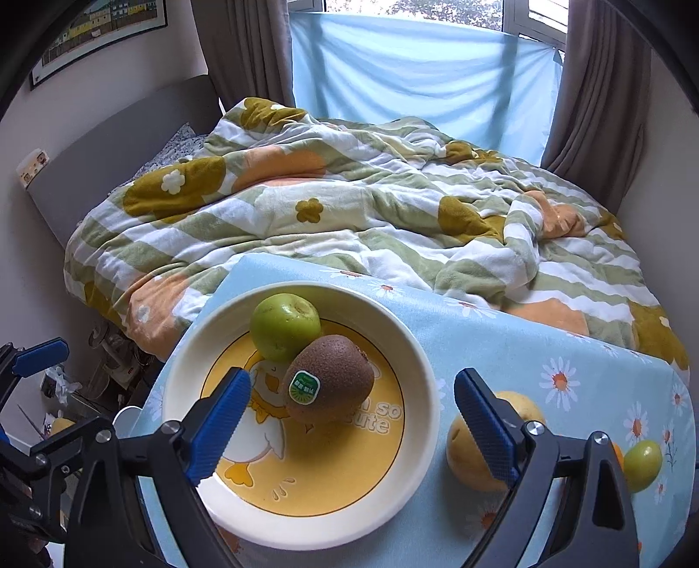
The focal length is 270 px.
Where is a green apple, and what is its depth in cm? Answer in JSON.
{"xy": [285, 322], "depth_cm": 17.8}
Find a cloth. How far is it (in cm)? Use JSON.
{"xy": [486, 87], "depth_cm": 83.3}
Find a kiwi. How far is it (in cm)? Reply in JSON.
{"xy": [328, 379], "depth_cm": 15.4}
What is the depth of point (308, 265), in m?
0.294
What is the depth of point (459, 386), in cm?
10.6
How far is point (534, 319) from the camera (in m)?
0.400
